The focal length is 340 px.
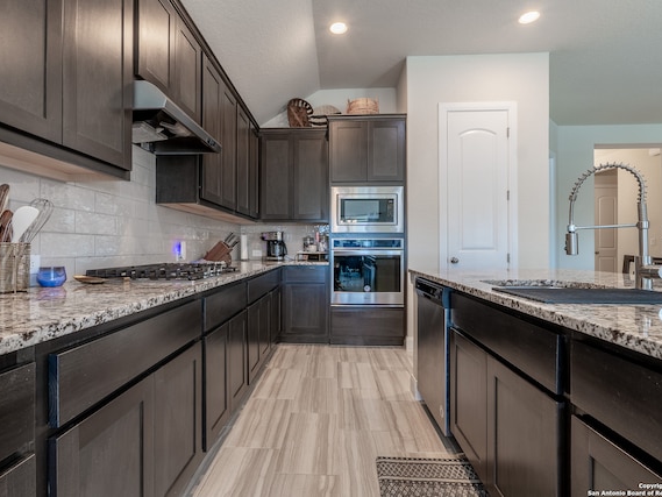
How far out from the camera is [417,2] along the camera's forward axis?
2.67 m

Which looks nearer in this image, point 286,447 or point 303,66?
point 286,447

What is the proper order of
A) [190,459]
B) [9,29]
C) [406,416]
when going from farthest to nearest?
[406,416], [190,459], [9,29]

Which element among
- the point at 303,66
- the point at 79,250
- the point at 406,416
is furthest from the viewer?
the point at 303,66

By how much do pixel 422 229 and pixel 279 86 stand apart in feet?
6.92

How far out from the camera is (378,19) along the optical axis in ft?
9.36

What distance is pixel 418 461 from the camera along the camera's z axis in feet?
5.36

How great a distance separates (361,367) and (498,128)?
8.69ft

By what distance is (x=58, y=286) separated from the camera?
124cm

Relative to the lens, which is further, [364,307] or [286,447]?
[364,307]

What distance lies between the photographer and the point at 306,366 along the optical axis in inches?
115

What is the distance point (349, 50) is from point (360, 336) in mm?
2872

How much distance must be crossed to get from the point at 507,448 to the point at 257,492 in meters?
1.00

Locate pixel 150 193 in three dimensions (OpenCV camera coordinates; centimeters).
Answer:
(-118, -36, 216)

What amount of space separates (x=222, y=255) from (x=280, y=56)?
1862 mm

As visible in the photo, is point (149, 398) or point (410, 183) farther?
point (410, 183)

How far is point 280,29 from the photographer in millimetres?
2710

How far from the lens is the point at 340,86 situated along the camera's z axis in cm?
412

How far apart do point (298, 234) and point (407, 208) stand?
140cm

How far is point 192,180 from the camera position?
2206mm

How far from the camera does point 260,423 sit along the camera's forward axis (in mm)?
1949

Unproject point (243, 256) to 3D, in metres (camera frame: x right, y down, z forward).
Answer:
(-1.03, 0.10, 3.93)

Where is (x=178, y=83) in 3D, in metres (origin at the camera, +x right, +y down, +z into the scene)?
(-0.86, -0.93, 1.85)
